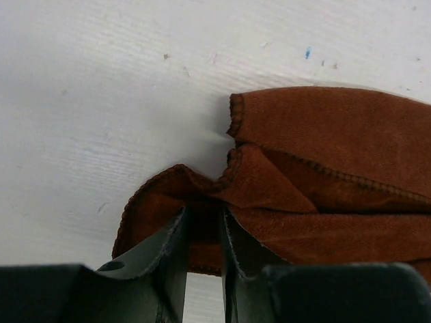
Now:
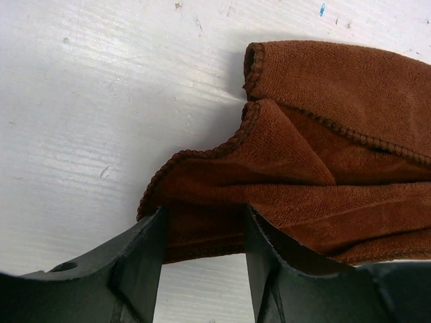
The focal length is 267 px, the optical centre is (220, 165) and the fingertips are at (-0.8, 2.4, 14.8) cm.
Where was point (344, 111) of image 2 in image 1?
[326, 155]
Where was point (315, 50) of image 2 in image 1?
[296, 97]
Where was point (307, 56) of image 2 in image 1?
[288, 103]
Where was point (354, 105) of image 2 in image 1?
[337, 147]
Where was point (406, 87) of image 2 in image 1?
[394, 125]
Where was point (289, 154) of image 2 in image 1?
[272, 195]
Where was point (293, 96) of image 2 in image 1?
[273, 143]
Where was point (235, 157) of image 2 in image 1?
[218, 198]
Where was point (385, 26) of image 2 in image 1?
[373, 65]
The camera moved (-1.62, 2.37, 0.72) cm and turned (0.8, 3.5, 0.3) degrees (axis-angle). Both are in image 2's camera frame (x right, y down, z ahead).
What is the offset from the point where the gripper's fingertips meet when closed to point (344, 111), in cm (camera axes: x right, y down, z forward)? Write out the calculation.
Same point in image 1: (326, 155)
Lens distortion: small
With the camera's turn undone = (326, 155) rotated by (-0.8, -3.5, -0.3) degrees = (307, 158)
Shift in y = 158 - 111 = 47 px
Pixels from centre = 158 - 165 = -7 px
Depth = (focal length · move down - pixels from centre · move ahead) / shift = (267 · 2.37 - (-7) · 0.72) / 47 = (632.79 - (-5.04)) / 47 = 637.83 / 47 = 13.6 cm
Right of the camera = (x - centre x) · depth / focal length = (344 - 220) · 13.6 / 267 = 6.3 cm
Down from the camera = (y - centre y) · depth / focal length = (111 - 165) · 13.6 / 267 = -2.8 cm
From the fingertips = (right, down, depth) - fingertips = (6.3, -2.8, 13.6) - (-0.8, 2.4, 14.8) = (7.1, -5.2, -1.2) cm
Is that point where the fingertips would close? no
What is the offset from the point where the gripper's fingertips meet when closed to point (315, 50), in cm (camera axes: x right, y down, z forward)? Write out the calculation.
Same point in image 1: (296, 97)
Lens distortion: small
With the camera's turn undone = (296, 97) rotated by (-0.8, -3.5, -0.3) degrees = (278, 102)
Shift in y = 102 - 50 = 52 px
Pixels from centre = 102 - 165 = -63 px
Depth = (focal length · move down - pixels from centre · move ahead) / shift = (267 · 2.37 - (-63) · 0.72) / 52 = (632.79 - (-45.36)) / 52 = 678.15 / 52 = 13.0 cm
Right of the camera = (x - centre x) · depth / focal length = (315 - 220) · 13.0 / 267 = 4.6 cm
Down from the camera = (y - centre y) · depth / focal length = (50 - 165) · 13.0 / 267 = -5.6 cm
From the fingertips = (right, down, depth) - fingertips = (4.6, -5.6, 13.0) - (-0.8, 2.4, 14.8) = (5.4, -8.0, -1.8) cm
Is that point where the fingertips would close? no
